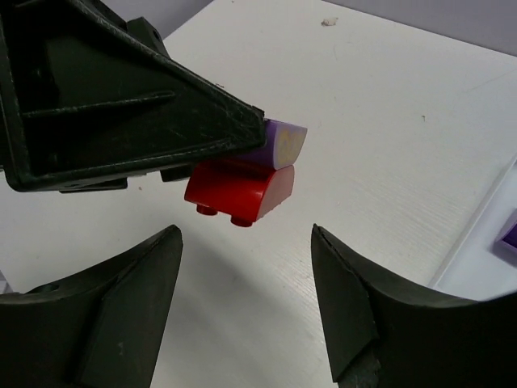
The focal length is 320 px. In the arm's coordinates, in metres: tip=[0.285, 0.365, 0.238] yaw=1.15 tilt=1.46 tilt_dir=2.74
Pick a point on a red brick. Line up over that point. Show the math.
Red brick: pixel (238, 190)
Where the gripper would land: (245, 233)
Error right in the image: about 0.006 m (measured parallel to the ground, though from here the point appears left of the landing spot)
Error up in the image: about 0.002 m
Image right, in the arm's axes = (cos(yaw), sin(yaw)) = (cos(1.15), sin(1.15)) = (0.408, 0.913)
Image up, in the arm's axes = (-sin(yaw), cos(yaw)) = (-0.913, 0.408)
Move = error right * image right + error up * image up = 0.006 * (0.408, 0.913) + 0.002 * (-0.913, 0.408) = (0.001, 0.006) m
New position = tip + move = (0.285, 0.365) + (0.001, 0.006) = (0.286, 0.371) m
Length of the move = sqrt(0.001^2 + 0.006^2) = 0.006 m
Lined up before the move (within 0.02 m)? 0.006 < 0.02, so yes
